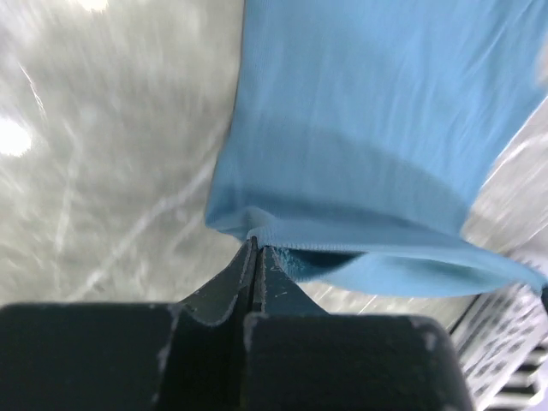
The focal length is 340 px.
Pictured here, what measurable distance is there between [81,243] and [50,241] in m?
0.018

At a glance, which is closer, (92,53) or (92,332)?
(92,332)

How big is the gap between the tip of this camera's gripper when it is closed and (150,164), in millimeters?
117

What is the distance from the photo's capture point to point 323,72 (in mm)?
255

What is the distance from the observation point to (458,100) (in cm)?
33.8

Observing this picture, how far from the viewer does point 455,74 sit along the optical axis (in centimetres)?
32.0

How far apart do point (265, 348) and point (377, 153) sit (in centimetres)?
30.9

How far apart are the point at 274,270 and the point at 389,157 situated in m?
0.256

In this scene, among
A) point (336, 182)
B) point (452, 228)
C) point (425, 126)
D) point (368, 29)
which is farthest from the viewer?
point (452, 228)

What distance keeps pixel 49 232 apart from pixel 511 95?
18.38 inches

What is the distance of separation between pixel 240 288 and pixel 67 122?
0.166 metres

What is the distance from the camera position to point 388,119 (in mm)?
304

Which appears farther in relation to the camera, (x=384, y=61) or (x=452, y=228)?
(x=452, y=228)

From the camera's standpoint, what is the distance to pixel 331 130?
281mm

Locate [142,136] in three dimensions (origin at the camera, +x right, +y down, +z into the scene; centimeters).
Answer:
(-8.4, -4.6, 21.5)

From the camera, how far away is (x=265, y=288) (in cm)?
9.0

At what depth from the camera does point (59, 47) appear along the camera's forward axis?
0.177m

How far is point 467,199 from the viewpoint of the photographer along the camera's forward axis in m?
0.422

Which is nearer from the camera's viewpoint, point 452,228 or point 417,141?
point 417,141

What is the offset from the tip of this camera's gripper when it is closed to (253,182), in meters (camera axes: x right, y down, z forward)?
(-0.009, -0.037, 0.118)

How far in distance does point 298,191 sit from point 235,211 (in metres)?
0.059

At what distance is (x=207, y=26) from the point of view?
20.5cm

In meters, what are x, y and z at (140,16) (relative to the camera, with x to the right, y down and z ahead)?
(-0.075, -0.108, 0.187)

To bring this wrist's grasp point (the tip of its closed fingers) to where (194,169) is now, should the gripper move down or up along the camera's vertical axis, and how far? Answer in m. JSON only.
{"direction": "up", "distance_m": 0.045}

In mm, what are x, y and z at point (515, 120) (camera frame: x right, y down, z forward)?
(291, -105, 398)

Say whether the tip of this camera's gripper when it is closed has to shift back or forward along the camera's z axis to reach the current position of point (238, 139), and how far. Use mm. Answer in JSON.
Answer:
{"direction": "forward", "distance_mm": 97}

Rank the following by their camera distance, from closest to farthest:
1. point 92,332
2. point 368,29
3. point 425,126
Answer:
point 92,332, point 368,29, point 425,126
